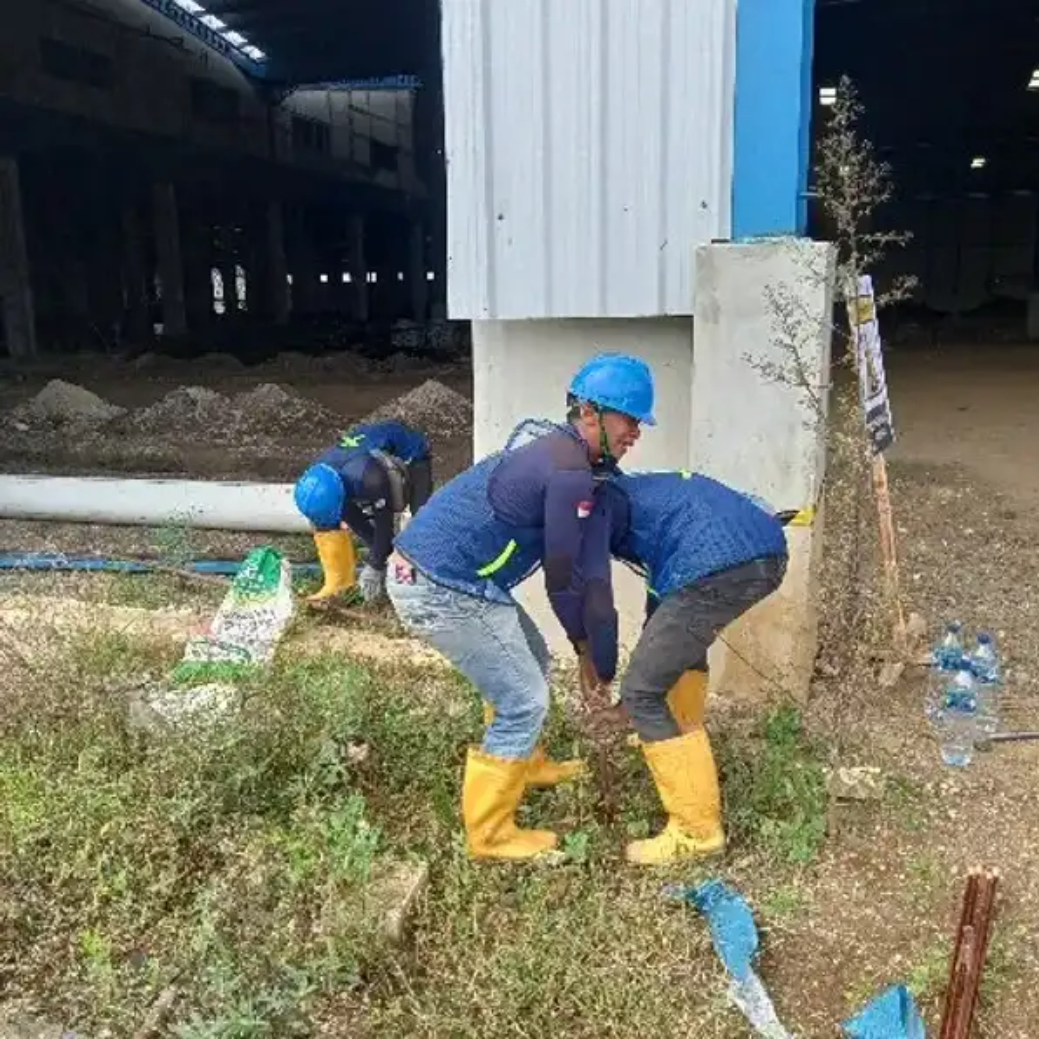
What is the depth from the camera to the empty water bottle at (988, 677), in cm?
401.2
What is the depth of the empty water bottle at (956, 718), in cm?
384.8
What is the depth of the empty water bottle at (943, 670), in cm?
409.0
